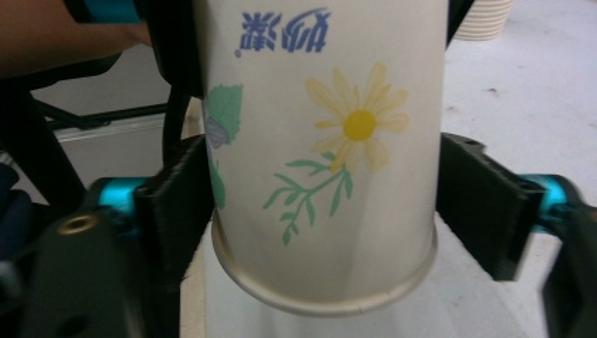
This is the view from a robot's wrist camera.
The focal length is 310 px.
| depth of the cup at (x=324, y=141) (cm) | 7.1 |
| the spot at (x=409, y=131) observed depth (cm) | 7.4 |
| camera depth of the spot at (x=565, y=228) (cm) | 6.8 |
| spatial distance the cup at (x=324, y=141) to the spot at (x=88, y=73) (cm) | 34.4 |
